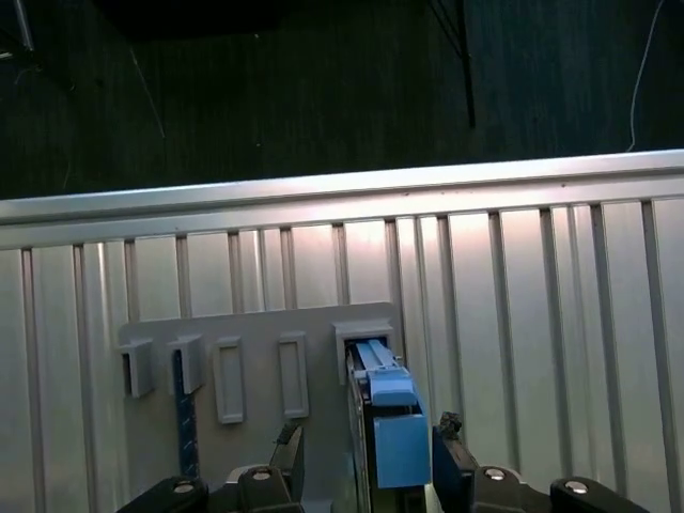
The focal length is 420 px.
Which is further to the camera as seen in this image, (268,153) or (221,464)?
(268,153)

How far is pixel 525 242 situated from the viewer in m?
0.321

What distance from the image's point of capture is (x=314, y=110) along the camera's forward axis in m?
1.130

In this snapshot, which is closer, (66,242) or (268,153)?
(66,242)

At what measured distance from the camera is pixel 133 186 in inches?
44.21

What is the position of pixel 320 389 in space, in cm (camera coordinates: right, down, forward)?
(-1.6, 9.3, 30.6)

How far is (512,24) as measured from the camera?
116.5 cm

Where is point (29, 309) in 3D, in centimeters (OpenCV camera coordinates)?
(-23.5, 3.6, 31.5)

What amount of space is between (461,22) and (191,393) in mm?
1035

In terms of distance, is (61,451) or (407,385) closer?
(407,385)

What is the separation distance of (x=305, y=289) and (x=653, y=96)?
131.2 cm

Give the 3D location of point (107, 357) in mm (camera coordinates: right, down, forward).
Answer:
(-175, 72, 313)

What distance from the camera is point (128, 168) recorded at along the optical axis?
3.694 feet

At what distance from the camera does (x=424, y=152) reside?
44.38 inches

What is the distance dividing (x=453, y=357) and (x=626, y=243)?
160 mm

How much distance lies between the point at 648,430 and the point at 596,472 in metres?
0.051

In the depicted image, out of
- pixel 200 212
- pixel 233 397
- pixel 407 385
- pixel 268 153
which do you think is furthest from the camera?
pixel 268 153

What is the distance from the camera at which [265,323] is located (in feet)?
1.013

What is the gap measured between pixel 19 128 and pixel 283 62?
0.745m

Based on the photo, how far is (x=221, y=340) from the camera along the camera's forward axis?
0.301 meters

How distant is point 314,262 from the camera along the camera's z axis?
319 millimetres

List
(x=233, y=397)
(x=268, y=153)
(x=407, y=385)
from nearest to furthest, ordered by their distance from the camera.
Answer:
(x=407, y=385)
(x=233, y=397)
(x=268, y=153)

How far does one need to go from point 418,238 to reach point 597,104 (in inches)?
44.55
